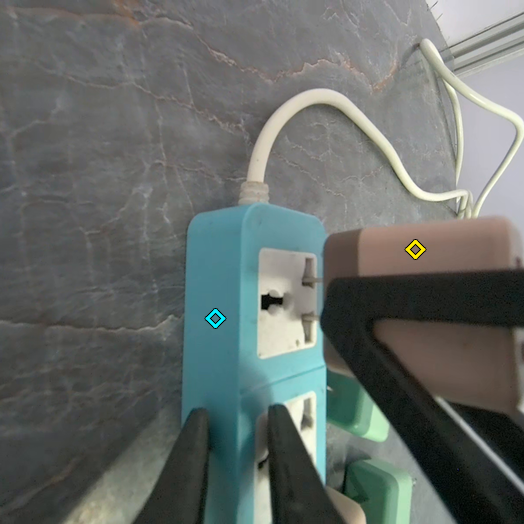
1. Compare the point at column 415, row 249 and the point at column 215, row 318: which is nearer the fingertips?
point at column 215, row 318
